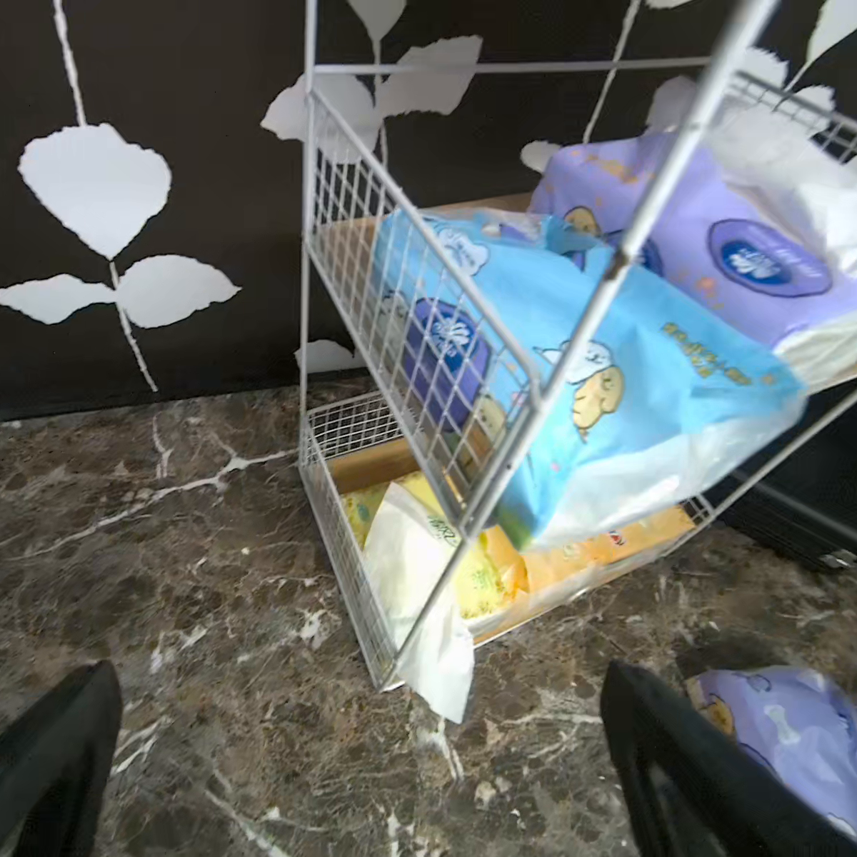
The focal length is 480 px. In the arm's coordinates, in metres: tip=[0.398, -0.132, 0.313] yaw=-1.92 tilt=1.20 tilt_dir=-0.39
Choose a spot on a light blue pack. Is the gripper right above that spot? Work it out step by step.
Light blue pack: at (678, 397)
Going straight down, the gripper lands at: (315, 815)
Error right in the image ≈ 0.095 m
Error up in the image ≈ 0.076 m
Image right, in the arm's axes = (cos(yaw), sin(yaw)) = (cos(-1.92), sin(-1.92)) = (-0.342, -0.940)
Image up, in the arm's axes = (-sin(yaw), cos(yaw)) = (0.940, -0.342)
Move = error right × image right + error up × image up = 0.095 × (-0.342, -0.940) + 0.076 × (0.940, -0.342) = (0.039, -0.115) m
Goal = tip + move = (0.398, -0.132) + (0.039, -0.115) = (0.437, -0.247) m
Distance to move = √(0.039² + (-0.115)²) = 0.121 m
Lined up (within 0.02 m)? 0.121 ≥ 0.02, so no
